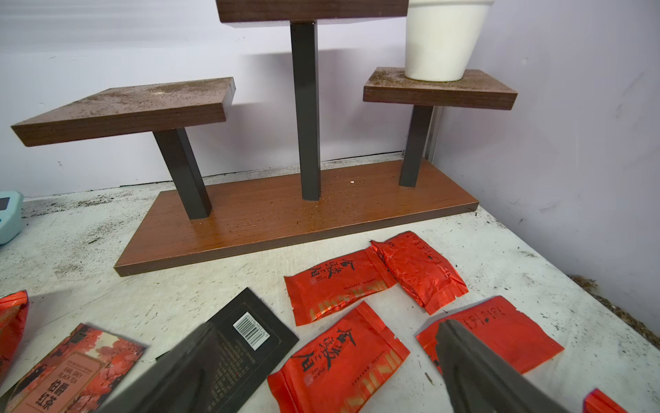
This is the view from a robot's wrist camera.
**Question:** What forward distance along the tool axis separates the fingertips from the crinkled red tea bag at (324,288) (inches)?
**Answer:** ~4.3 inches

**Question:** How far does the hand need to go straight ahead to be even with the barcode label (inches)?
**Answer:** ~3.1 inches

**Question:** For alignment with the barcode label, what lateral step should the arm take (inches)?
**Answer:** 2.9 inches to the left

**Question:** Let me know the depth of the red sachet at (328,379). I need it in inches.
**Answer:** ~6.6 inches

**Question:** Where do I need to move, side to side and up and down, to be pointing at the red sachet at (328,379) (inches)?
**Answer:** 0.0 inches to the right, then 3.8 inches down

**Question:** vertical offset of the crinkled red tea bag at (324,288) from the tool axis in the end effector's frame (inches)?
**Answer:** 3.5 inches down

